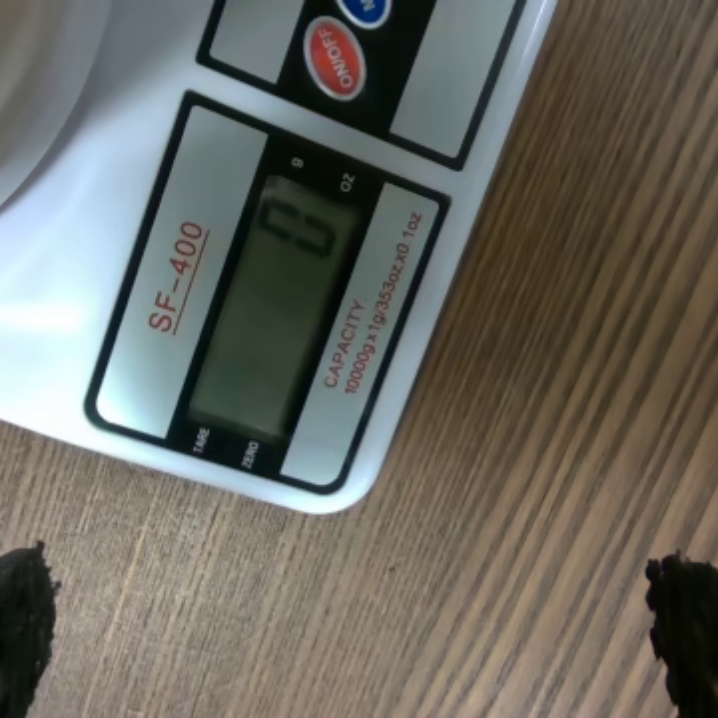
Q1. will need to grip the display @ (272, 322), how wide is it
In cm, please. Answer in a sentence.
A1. The display @ (272, 322) is approximately 2.1 centimetres in width.

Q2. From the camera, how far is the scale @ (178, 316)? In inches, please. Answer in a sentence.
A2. The scale @ (178, 316) lies at roughly 5.1 inches from the camera.

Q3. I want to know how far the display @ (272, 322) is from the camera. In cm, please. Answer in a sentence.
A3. The display @ (272, 322) is at a depth of 13.1 centimetres.

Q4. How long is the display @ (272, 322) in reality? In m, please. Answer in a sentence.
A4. A ruler laid along the display @ (272, 322) would read about 0.051 metres.

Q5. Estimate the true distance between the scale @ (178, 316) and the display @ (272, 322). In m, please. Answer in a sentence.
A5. Between the scale @ (178, 316) and the display @ (272, 322), the distance is 0.018 metres.

